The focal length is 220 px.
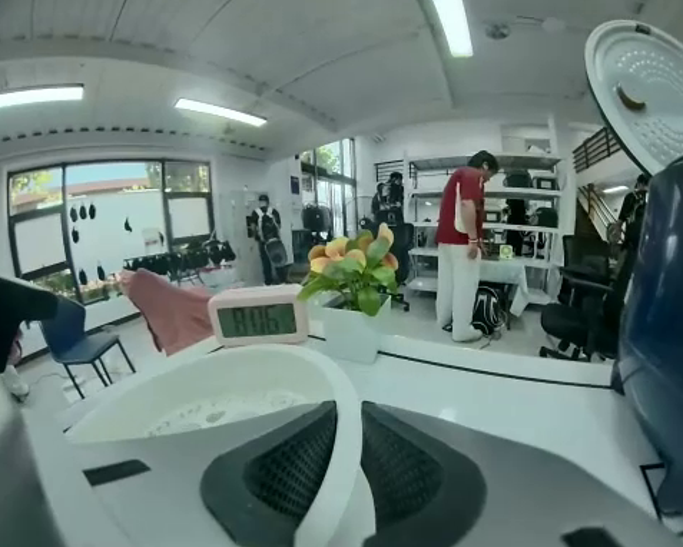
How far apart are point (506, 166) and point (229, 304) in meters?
3.34

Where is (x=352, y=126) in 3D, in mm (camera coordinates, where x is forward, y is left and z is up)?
(3318, -168, 2472)

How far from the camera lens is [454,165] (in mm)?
2621

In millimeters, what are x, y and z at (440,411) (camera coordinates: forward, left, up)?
(164, -91, -126)

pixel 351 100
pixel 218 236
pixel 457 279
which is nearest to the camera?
pixel 457 279

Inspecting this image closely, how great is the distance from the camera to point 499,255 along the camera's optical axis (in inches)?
79.91

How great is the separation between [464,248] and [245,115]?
9.424 feet

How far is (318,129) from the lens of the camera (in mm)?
3399

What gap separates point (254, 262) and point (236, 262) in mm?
331

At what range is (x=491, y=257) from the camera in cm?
198.8

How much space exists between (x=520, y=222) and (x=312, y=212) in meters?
4.27

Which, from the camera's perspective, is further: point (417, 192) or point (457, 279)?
point (417, 192)

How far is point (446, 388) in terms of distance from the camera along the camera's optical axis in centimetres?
19.1

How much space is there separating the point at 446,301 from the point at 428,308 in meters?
0.59

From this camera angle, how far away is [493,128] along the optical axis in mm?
3421

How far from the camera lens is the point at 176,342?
109.8 cm

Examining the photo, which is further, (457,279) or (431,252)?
(431,252)

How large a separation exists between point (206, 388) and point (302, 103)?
3.69 metres

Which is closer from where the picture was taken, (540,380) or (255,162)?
(540,380)

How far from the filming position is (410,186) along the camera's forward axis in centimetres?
272.9

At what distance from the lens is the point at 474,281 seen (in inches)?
61.74

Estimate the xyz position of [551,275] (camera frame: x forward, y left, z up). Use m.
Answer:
(2.087, -2.684, 0.042)

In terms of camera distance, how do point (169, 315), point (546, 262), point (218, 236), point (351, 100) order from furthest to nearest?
1. point (218, 236)
2. point (351, 100)
3. point (546, 262)
4. point (169, 315)
